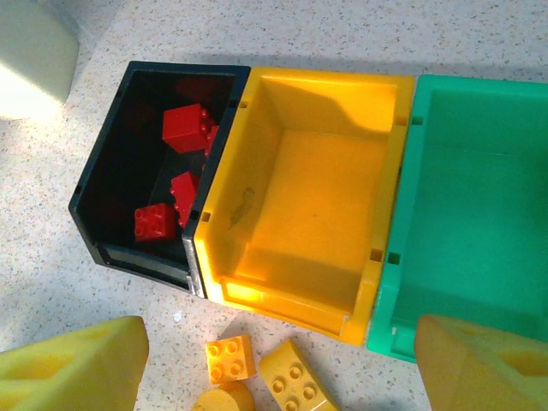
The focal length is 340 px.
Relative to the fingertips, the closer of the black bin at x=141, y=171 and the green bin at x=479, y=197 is the green bin.
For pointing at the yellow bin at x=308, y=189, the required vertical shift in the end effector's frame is down.
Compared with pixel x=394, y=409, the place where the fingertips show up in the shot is higher.
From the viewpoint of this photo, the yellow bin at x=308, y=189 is 30 cm away.
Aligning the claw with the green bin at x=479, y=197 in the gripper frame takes 16 cm to the right and 3 cm down.
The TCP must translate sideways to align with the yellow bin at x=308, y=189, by 3 cm to the right.
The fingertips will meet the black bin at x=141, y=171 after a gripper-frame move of 13 cm to the left, 4 cm down and 24 cm forward.
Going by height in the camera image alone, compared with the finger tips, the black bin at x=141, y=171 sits higher.
